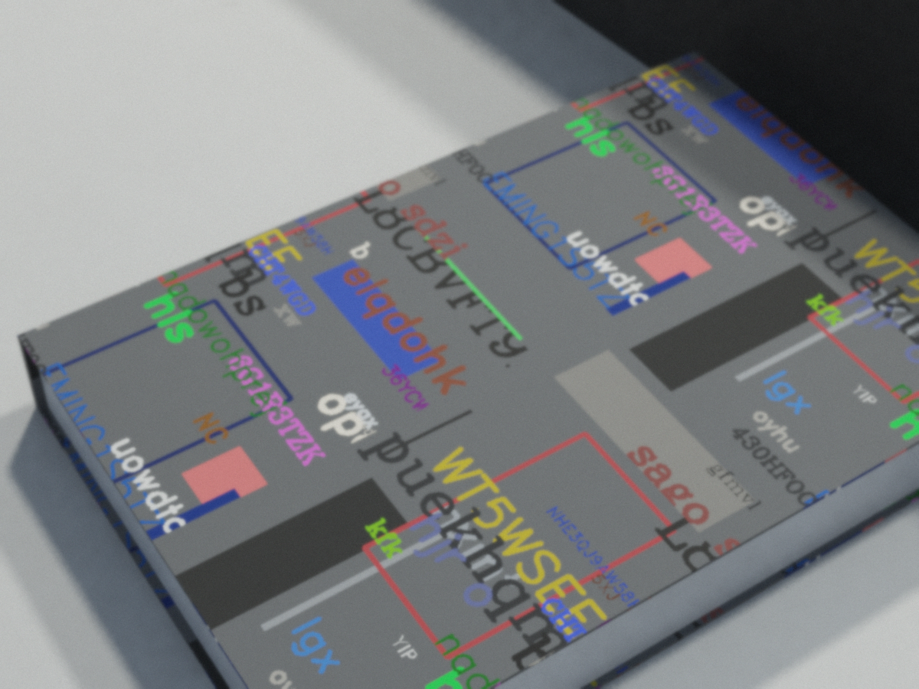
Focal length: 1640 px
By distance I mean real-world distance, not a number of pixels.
Q: I want to know how far pixel (647,66) is from pixel (894,677).
A: Approximately 18.2 cm.
Q: camera to pixel (894,677) distance pls
A: Approximately 29.8 cm.
Q: the depth at pixel (268,282)?
A: Approximately 33.3 cm.
